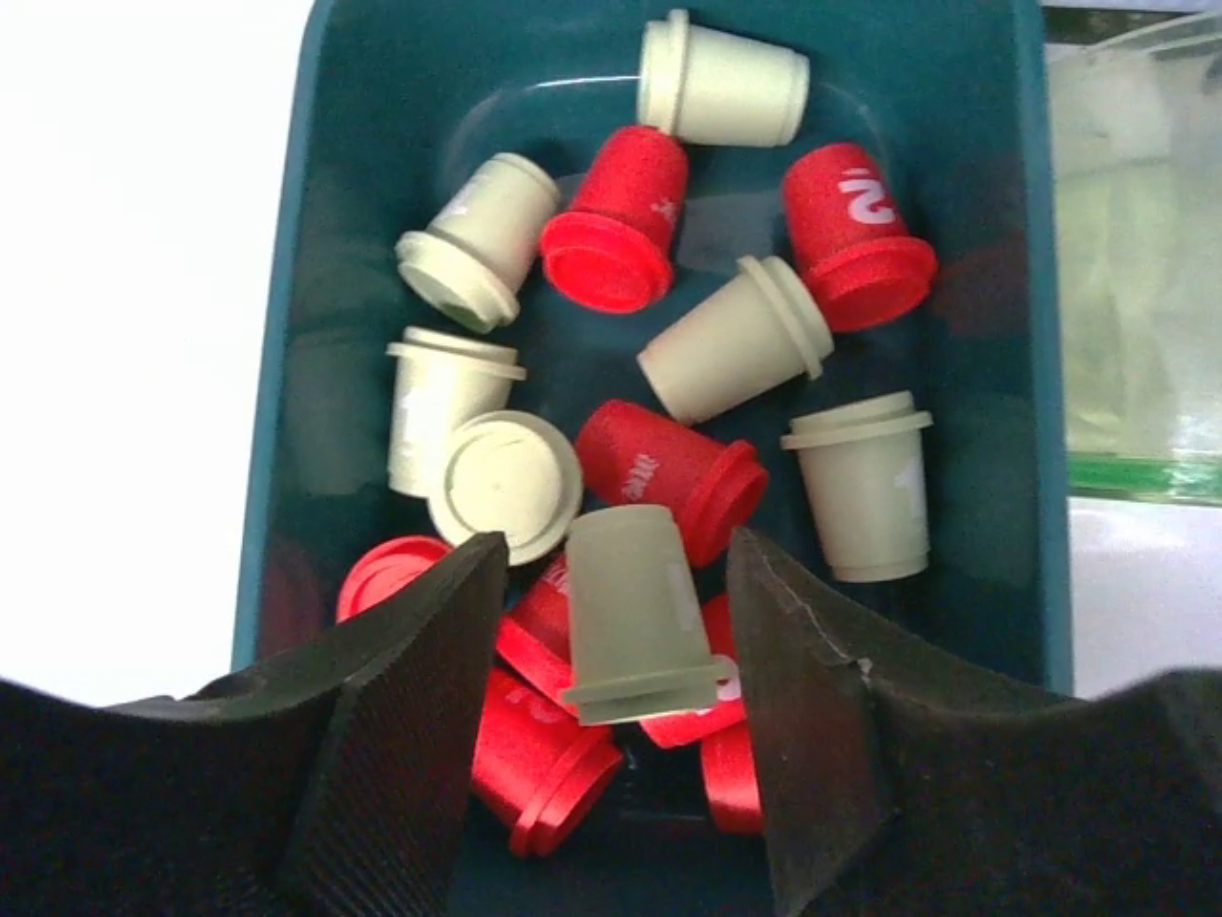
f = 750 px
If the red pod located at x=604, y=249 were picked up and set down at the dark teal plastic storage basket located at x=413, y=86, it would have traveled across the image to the left.
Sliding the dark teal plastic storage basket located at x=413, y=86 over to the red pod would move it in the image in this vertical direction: down.
